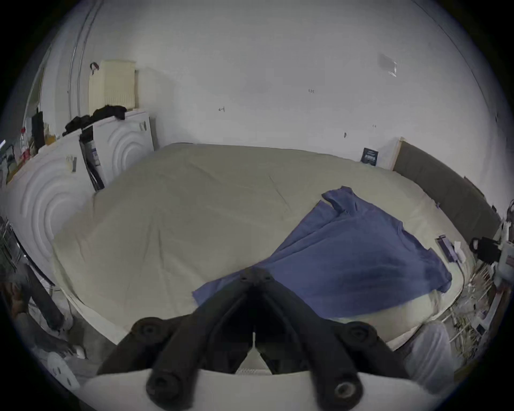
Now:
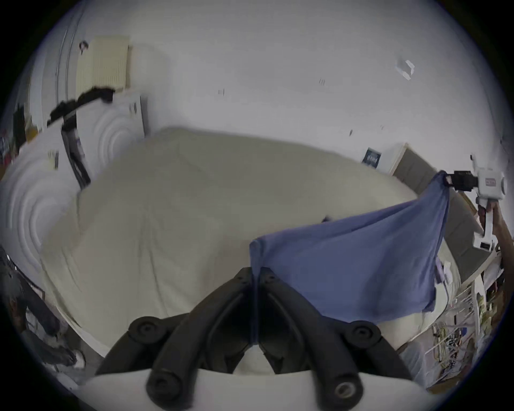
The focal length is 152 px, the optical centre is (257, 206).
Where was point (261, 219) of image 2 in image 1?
[259, 205]
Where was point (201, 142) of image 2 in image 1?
[206, 153]
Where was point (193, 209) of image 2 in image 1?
[198, 200]
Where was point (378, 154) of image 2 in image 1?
[375, 152]
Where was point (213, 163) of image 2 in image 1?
[217, 168]
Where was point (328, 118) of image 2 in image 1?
[321, 123]
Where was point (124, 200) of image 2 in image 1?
[138, 197]
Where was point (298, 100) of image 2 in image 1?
[291, 109]
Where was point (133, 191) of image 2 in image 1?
[146, 191]
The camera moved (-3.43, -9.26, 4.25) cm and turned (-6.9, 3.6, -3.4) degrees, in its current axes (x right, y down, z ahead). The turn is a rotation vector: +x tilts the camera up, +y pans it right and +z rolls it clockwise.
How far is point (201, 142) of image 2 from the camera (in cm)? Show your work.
Same point in image 1: (206, 153)
Lens distortion: too large to triangulate
Estimated depth ≈ 74.3 cm
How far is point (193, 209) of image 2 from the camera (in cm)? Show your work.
Same point in image 1: (198, 200)
Lens distortion: small
Corrected for the turn = (198, 200) rotated by (6.9, -3.6, 3.4) degrees = (187, 177)
Disparity in y = 177 − 209 = -32 px
Pixels from centre = 177 − 206 = -29 px
Depth = (focal length × move down − pixels from centre × move ahead) ÷ disparity = (152 × (-9.26) − (-29) × 4.25) ÷ (-32) = (-1407.52 − (-123.25)) ÷ (-32) = -1284.27 ÷ (-32) = 40.1 cm
